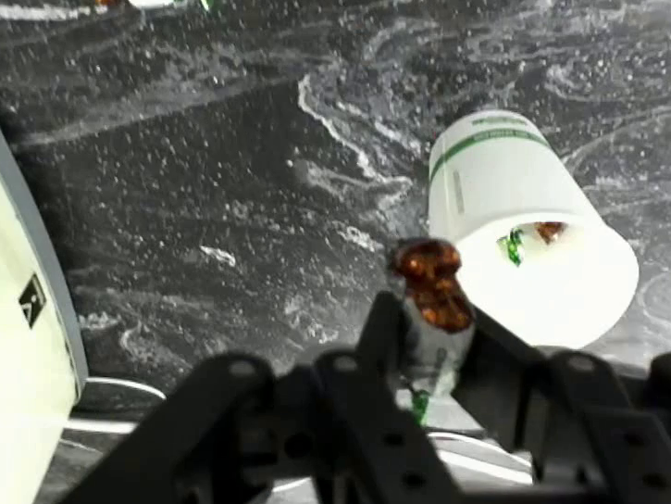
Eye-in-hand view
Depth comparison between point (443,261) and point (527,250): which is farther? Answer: Point (527,250).
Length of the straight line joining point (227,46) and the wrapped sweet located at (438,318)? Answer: Roughly 22.9 centimetres.
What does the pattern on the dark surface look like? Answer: It has pale streaks and speckles, like veined stone.
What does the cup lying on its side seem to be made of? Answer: It seems to be made of paper.
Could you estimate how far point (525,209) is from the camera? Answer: Roughly 27.6 centimetres.
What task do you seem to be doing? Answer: Putting wrapped sweets in a cup
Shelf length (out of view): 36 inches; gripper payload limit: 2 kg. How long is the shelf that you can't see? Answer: 36 inches
